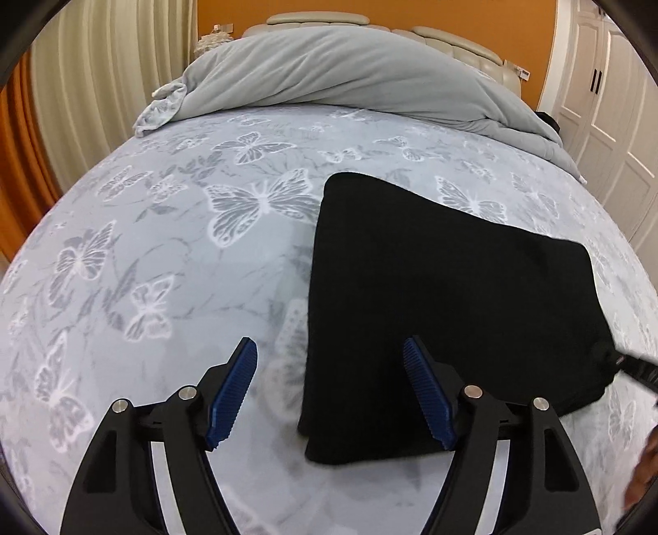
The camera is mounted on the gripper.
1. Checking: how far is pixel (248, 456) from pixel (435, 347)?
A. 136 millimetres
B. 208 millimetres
A
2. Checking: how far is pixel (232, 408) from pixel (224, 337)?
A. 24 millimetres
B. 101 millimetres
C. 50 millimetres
B
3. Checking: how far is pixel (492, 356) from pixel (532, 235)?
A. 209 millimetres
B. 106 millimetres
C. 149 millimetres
C
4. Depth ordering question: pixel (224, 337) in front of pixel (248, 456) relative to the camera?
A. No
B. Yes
A
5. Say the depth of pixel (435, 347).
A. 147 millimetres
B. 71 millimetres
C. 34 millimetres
A
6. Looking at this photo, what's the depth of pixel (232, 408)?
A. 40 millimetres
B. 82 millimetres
B
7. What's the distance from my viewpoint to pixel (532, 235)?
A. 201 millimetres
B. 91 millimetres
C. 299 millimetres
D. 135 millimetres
A
